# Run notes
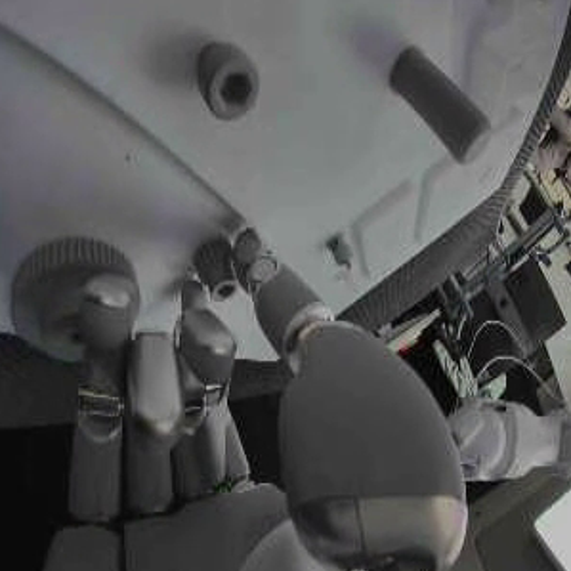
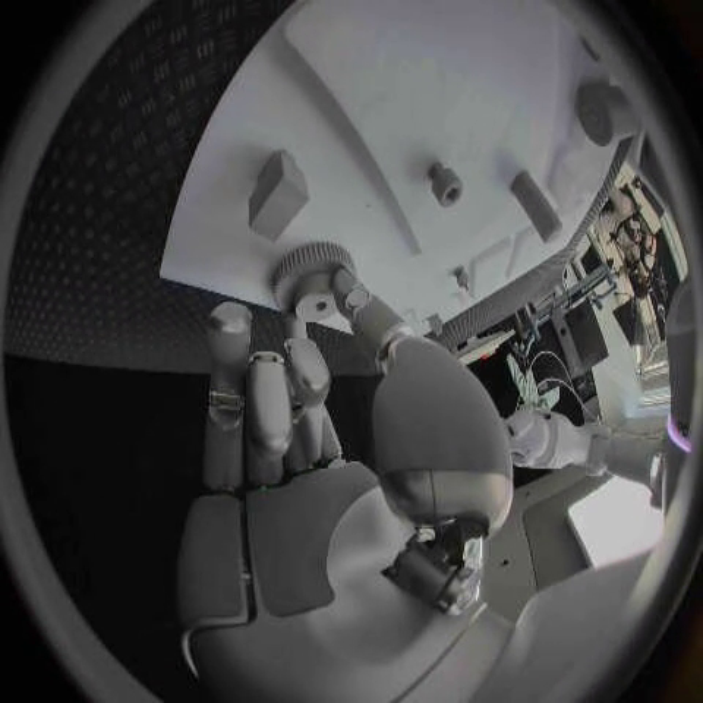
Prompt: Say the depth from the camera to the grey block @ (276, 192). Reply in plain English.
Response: 53 mm from the camera.

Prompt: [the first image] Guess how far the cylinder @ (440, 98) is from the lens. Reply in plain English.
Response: Maybe 70 mm.

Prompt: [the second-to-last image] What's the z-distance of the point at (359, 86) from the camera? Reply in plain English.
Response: Approximately 85 mm.

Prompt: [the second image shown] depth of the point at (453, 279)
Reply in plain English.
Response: Its depth is about 203 mm.

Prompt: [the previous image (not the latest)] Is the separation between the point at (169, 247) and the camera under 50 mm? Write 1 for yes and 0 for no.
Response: 0

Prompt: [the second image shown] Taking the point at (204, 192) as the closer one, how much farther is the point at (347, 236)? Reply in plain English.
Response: That's about 52 mm.

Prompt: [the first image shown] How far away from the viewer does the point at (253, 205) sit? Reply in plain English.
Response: About 108 mm from the camera.

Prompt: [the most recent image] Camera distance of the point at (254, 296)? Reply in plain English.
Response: Close to 133 mm.

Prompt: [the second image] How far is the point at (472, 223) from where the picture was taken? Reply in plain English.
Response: It's 114 mm away.

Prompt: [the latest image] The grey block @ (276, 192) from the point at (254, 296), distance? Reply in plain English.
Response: Straight line: 92 mm.

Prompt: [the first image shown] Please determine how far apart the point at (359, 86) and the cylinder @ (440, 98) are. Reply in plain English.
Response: I get 29 mm.

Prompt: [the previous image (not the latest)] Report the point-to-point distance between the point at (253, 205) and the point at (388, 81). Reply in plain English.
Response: approx 69 mm

